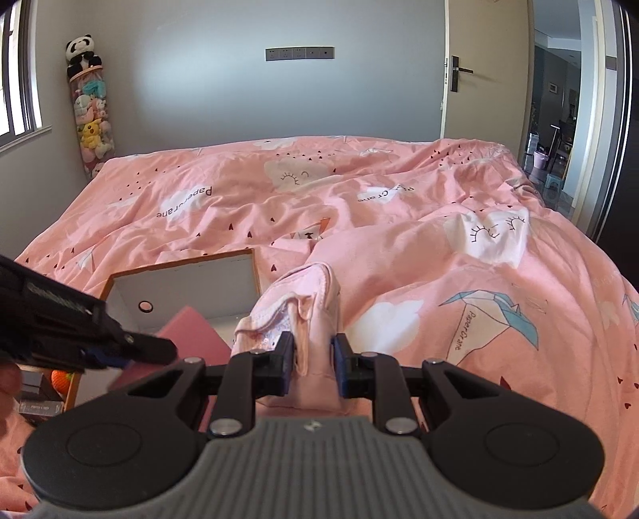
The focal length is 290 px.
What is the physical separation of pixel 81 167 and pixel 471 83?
2.79 metres

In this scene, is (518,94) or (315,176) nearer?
(315,176)

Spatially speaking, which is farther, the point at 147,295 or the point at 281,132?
the point at 281,132

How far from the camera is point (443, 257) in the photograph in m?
0.44

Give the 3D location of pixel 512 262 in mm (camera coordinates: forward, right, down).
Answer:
(414, 324, -10)

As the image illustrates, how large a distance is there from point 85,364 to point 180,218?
0.56m

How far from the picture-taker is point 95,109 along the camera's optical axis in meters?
1.40

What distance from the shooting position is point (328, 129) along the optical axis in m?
1.85

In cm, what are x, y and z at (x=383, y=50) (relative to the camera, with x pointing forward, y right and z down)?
(151.5, 44.4, -140.7)

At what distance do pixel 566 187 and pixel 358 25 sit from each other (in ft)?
9.05

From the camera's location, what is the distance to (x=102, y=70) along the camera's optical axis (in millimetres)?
1331

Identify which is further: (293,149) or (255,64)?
(255,64)

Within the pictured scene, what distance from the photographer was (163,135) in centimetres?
175.8

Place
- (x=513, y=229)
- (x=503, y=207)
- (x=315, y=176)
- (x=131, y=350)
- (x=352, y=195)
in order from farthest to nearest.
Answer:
(x=315, y=176)
(x=352, y=195)
(x=503, y=207)
(x=513, y=229)
(x=131, y=350)

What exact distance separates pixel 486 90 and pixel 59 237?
2.42m

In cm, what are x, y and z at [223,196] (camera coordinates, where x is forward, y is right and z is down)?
(68.2, -22.0, -17.3)

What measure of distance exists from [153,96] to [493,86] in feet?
7.75

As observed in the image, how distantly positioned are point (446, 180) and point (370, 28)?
4.708 ft

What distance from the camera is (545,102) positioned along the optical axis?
2.89 metres

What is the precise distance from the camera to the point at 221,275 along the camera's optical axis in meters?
0.40

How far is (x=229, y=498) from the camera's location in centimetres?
3.7

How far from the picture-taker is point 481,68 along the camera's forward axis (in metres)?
1.45

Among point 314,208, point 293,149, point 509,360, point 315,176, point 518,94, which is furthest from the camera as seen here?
point 518,94
